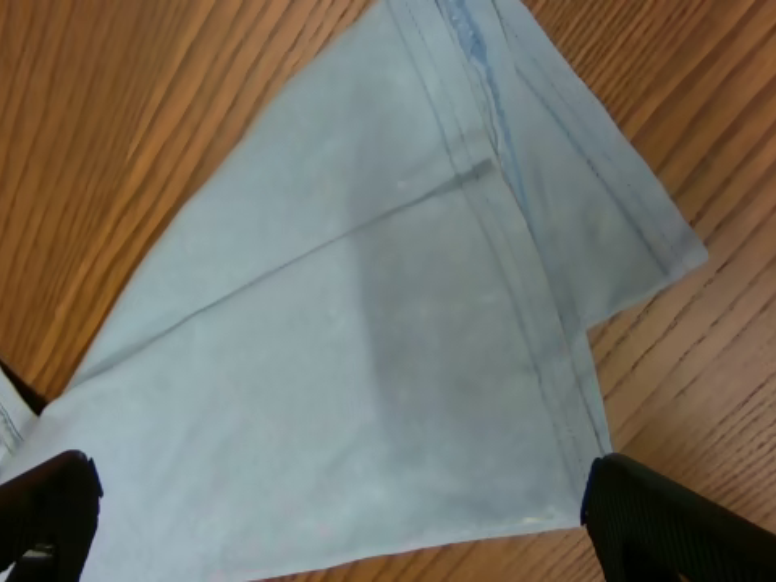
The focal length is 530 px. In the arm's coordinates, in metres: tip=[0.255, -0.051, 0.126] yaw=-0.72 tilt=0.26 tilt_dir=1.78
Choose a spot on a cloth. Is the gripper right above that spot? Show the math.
Cloth: at (330, 409)
Spot straight below the gripper: (408, 285)
Error right in the picture ~ -0.034 m
Error up in the picture ~ -0.063 m
Picture right, in the arm's axes = (cos(yaw), sin(yaw)) = (cos(-0.72), sin(-0.72)) = (0.752, -0.659)
Picture up, in the arm's axes = (-sin(yaw), cos(yaw)) = (0.659, 0.752)
Move = error right * picture right + error up * picture up = -0.034 * (0.752, -0.659) + (-0.063) * (0.659, 0.752) = (-0.067, -0.025) m
Goal = tip + move = (0.255, -0.051) + (-0.067, -0.025) = (0.188, -0.076) m
Distance to move = sqrt((-0.067)**2 + (-0.025)**2) = 0.072 m
Lined up (within 0.02 m)? 0.072 >= 0.02, so no
